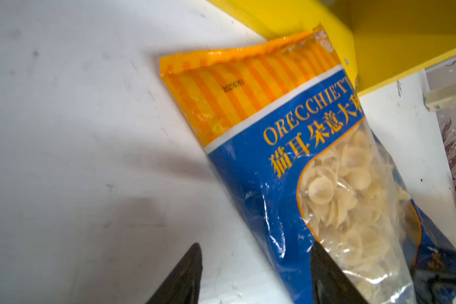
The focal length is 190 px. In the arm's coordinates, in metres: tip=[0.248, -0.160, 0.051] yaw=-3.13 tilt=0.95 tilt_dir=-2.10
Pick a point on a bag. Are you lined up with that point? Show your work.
Bag: pixel (268, 102)
Going straight down, the gripper lands at: (219, 238)
Offset right in the image ≈ 0.015 m
Offset up in the image ≈ 0.086 m
Image right, in the arm's axes = (cos(yaw), sin(yaw)) = (cos(-3.13), sin(-3.13)) = (-1.000, -0.012)
Image up, in the arm's axes = (-sin(yaw), cos(yaw)) = (0.012, -1.000)
Move = offset right · image right + offset up · image up = 0.015 · (-1.000, -0.012) + 0.086 · (0.012, -1.000) = (-0.014, -0.086) m
Target = tip + move = (0.248, -0.160) + (-0.014, -0.086) = (0.234, -0.246) m
Length of the move = √((-0.014)² + (-0.086)²) = 0.087 m
Lined up (within 0.02 m)? 0.087 ≥ 0.02, so no
